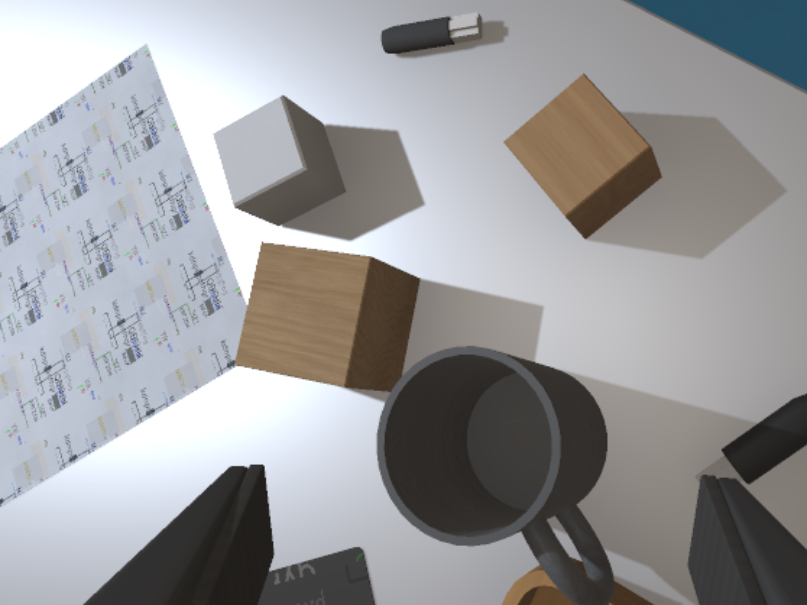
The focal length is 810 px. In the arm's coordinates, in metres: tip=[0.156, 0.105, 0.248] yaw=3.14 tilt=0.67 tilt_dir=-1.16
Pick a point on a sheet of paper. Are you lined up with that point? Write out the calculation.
Sheet of paper: pixel (104, 275)
Where the gripper would land if lowered straight down: (654, 457)
Offset right in the image ≈ -0.308 m
Offset up in the image ≈ 0.092 m
Image right, in the arm's axes = (cos(yaw), sin(yaw)) = (cos(3.14), sin(3.14)) = (-1.000, 0.002)
Image up, in the arm's axes = (-sin(yaw), cos(yaw)) = (-0.002, -1.000)
Move = offset right * image right + offset up * image up = -0.308 * (-1.000, 0.002) + 0.092 * (-0.002, -1.000) = (0.308, -0.093) m
New position = tip + move = (0.156, 0.105) + (0.308, -0.093) = (0.464, 0.012) m
Length of the move = sqrt(0.308^2 + (-0.093)^2) = 0.322 m
Lined up (within 0.02 m)? 0.322 >= 0.02, so no
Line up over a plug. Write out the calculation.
Plug: pixel (771, 440)
Where the gripper would land if lowered straight down: (654, 457)
Offset right in the image ≈ 0.047 m
Offset up in the image ≈ 0.009 m
Image right, in the arm's axes = (cos(yaw), sin(yaw)) = (cos(3.14), sin(3.14)) = (-1.000, 0.002)
Image up, in the arm's axes = (-sin(yaw), cos(yaw)) = (-0.002, -1.000)
Move = offset right * image right + offset up * image up = 0.047 * (-1.000, 0.002) + 0.009 * (-0.002, -1.000) = (-0.047, -0.009) m
New position = tip + move = (0.156, 0.105) + (-0.047, -0.009) = (0.109, 0.096) m
Length of the move = sqrt((-0.047)^2 + (-0.009)^2) = 0.048 m
Lined up before the move (within 0.02 m)? 0.048 >= 0.02, so no
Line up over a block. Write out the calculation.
Block: pixel (585, 157)
Where the gripper would land if lowered straight down: (654, 457)
Offset right in the image ≈ -0.021 m
Offset up in the image ≈ 0.123 m
Image right, in the arm's axes = (cos(yaw), sin(yaw)) = (cos(3.14), sin(3.14)) = (-1.000, 0.002)
Image up, in the arm's axes = (-sin(yaw), cos(yaw)) = (-0.002, -1.000)
Move = offset right * image right + offset up * image up = -0.021 * (-1.000, 0.002) + 0.123 * (-0.002, -1.000) = (0.021, -0.123) m
New position = tip + move = (0.156, 0.105) + (0.021, -0.123) = (0.177, -0.018) m
Length of the move = sqrt(0.021^2 + (-0.123)^2) = 0.125 m
Lined up before the move (within 0.02 m)? 0.125 >= 0.02, so no
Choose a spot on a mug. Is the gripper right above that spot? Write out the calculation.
Mug: pixel (496, 459)
Where the gripper would land if lowered straight down: (654, 457)
Offset right in the image ≈ -0.070 m
Offset up in the image ≈ -0.003 m
Image right, in the arm's axes = (cos(yaw), sin(yaw)) = (cos(3.14), sin(3.14)) = (-1.000, 0.002)
Image up, in the arm's axes = (-sin(yaw), cos(yaw)) = (-0.002, -1.000)
Move = offset right * image right + offset up * image up = -0.070 * (-1.000, 0.002) + (-0.003) * (-0.002, -1.000) = (0.070, 0.003) m
New position = tip + move = (0.156, 0.105) + (0.070, 0.003) = (0.226, 0.108) m
Length of the move = sqrt(0.070^2 + 0.003^2) = 0.070 m
Lined up (within 0.02 m)? 0.070 >= 0.02, so no
